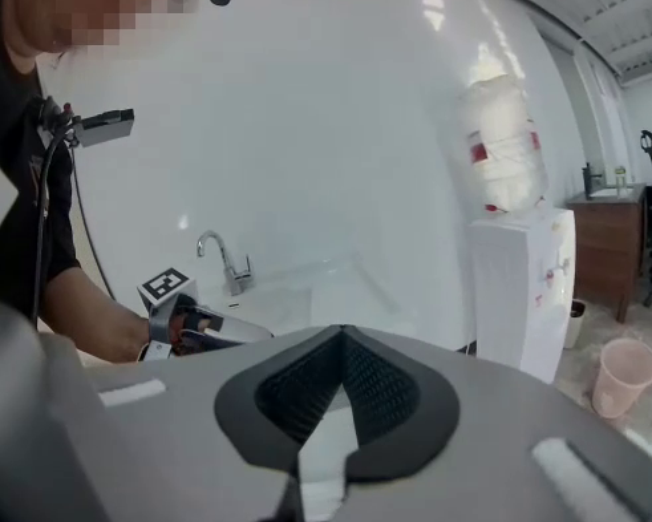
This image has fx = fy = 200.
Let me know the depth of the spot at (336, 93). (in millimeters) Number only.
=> 682
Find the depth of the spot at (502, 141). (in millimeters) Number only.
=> 418
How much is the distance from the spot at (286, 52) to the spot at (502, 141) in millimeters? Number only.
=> 970
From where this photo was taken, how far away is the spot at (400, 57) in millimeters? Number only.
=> 639
